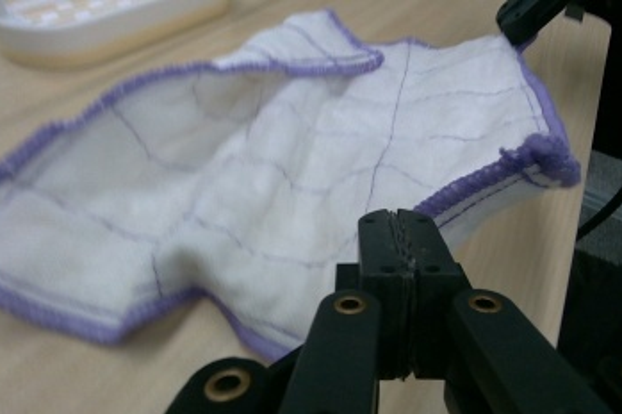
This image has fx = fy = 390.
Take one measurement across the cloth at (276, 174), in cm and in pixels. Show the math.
Physical size ≈ 29.6 cm
Opposite edges: (26, 319), (508, 42)
Apparent size = √((508 - 26)² + (319 - 42)²) = 556 px
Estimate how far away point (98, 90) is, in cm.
22.5
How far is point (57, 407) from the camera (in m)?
0.120
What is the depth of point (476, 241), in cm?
19.1
